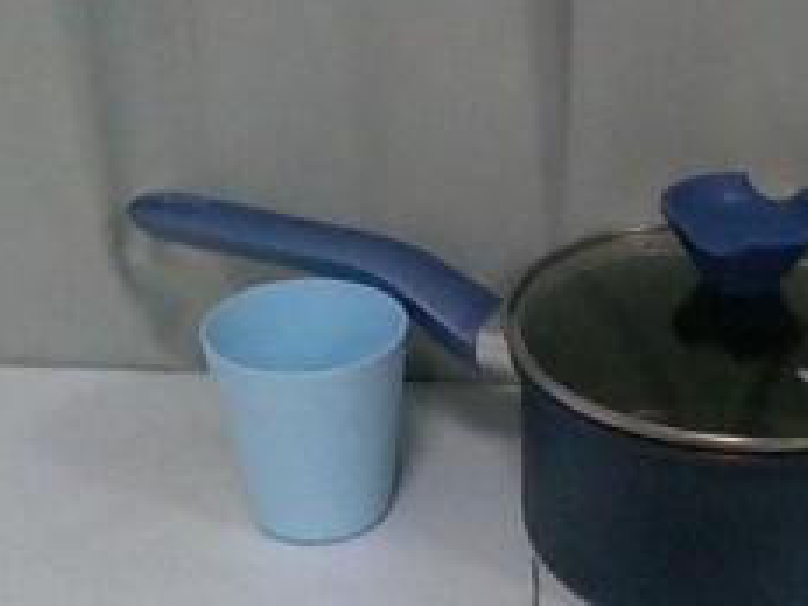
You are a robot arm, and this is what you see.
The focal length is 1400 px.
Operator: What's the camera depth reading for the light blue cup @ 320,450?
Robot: Measured from the camera, the light blue cup @ 320,450 is 20.5in away.
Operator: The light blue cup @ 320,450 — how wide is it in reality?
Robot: Side to side, the width of the light blue cup @ 320,450 is about 2.5in.
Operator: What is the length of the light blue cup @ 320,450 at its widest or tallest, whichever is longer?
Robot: At its longest, the light blue cup @ 320,450 measures roughly 4.1in.
